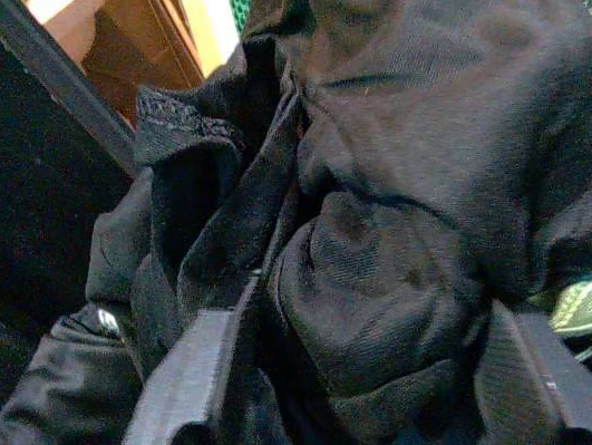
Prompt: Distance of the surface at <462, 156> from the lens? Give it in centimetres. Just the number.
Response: 8

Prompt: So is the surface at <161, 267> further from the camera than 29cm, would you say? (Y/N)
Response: N

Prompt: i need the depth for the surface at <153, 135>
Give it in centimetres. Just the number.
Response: 11

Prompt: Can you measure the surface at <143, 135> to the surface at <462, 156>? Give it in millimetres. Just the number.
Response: 75

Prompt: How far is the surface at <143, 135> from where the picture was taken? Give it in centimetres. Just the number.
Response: 11

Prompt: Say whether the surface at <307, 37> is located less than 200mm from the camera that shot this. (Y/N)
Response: Y

